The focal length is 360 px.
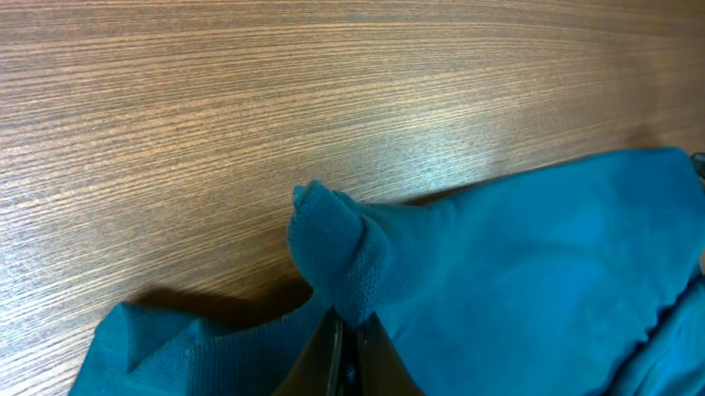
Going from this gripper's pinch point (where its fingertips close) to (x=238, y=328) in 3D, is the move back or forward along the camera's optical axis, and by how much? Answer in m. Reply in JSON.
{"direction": "forward", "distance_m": 0.111}

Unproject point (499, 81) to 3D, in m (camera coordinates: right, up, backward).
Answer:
(0.126, 0.101, -0.306)

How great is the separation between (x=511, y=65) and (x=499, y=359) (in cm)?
25.1

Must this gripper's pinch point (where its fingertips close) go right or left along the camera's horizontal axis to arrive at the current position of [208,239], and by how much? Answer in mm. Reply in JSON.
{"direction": "left", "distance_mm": 81}

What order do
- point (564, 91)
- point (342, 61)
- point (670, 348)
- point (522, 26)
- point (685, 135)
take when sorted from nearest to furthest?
point (342, 61)
point (522, 26)
point (564, 91)
point (670, 348)
point (685, 135)

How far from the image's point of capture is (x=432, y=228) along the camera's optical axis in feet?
0.842

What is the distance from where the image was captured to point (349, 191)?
241 mm

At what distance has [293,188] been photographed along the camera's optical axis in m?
0.224

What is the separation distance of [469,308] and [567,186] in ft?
0.551

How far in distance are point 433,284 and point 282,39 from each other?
196 millimetres

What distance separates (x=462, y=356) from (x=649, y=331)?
0.922ft

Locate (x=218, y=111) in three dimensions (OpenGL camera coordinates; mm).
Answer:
(-77, 50, -205)

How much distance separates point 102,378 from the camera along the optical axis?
0.171 metres

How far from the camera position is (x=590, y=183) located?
0.365 m

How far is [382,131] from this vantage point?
0.832 ft

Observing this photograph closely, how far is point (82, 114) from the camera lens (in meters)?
0.176

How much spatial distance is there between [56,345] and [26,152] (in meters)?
0.094

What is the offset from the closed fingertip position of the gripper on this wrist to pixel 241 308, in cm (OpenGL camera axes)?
(-6.4, -3.1, -11.4)

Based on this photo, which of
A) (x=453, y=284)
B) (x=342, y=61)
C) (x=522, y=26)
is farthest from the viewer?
(x=522, y=26)

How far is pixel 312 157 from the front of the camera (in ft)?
0.755

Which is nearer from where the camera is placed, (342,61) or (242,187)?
(242,187)

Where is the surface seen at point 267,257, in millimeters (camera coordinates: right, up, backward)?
(-52, -36, -216)

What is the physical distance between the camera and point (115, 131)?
0.598ft

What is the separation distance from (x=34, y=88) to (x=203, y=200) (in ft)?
0.301

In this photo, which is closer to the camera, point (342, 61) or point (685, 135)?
point (342, 61)

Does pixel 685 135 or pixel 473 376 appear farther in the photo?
pixel 685 135

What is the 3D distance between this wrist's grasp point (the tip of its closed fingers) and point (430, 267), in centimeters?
17.0
